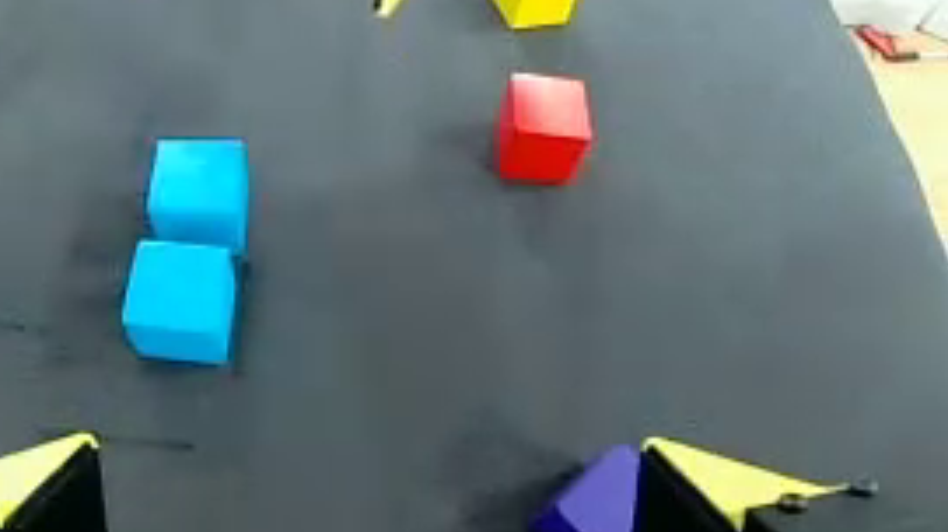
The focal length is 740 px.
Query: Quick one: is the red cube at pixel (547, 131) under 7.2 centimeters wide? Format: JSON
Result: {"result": true}
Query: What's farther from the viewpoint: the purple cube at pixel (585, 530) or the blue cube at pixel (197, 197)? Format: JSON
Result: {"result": "blue cube"}
